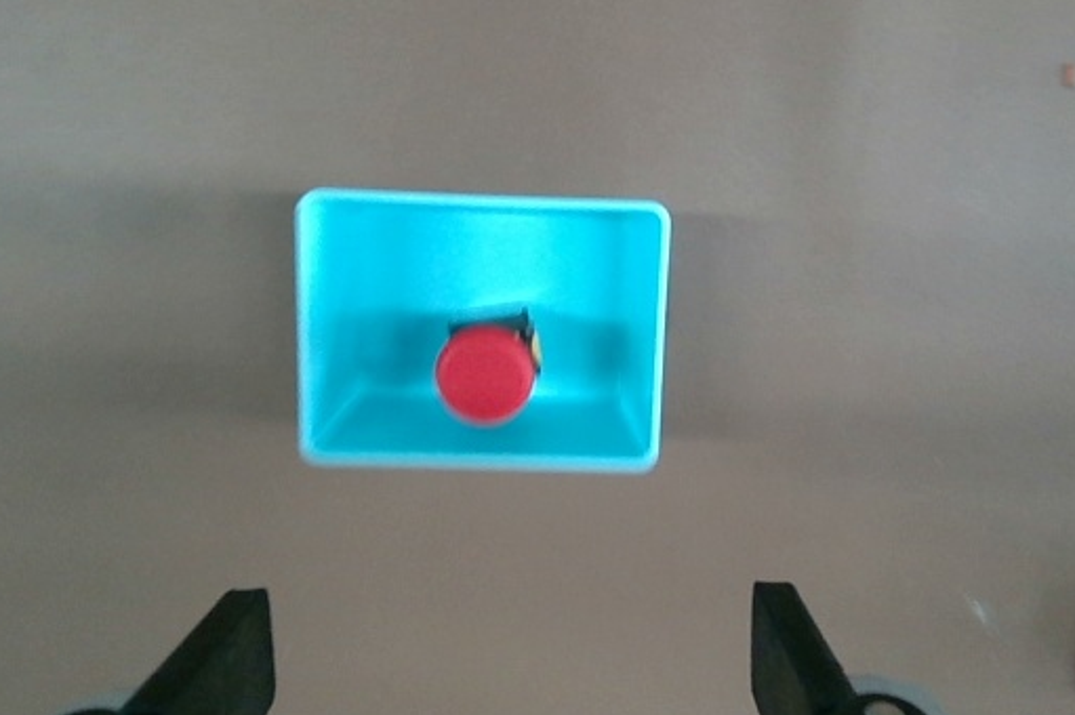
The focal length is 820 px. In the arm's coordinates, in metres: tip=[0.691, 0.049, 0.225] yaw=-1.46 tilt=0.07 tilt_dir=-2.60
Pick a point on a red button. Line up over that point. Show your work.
Red button: pixel (484, 366)
Spot straight below the gripper: (529, 398)
Gap right in the picture: about -0.016 m
Gap up in the picture: about 0.014 m
Picture right, in the arm's axes = (cos(yaw), sin(yaw)) = (cos(-1.46), sin(-1.46)) = (0.111, -0.994)
Picture up, in the arm's axes = (-sin(yaw), cos(yaw)) = (0.994, 0.111)
Move = gap right * picture right + gap up * picture up = -0.016 * (0.111, -0.994) + 0.014 * (0.994, 0.111) = (0.012, 0.017) m
New position = tip + move = (0.691, 0.049) + (0.012, 0.017) = (0.703, 0.066) m
Distance to move = sqrt(0.012^2 + 0.017^2) = 0.021 m
Lined up to begin with (within 0.02 m)? 0.021 >= 0.02, so no
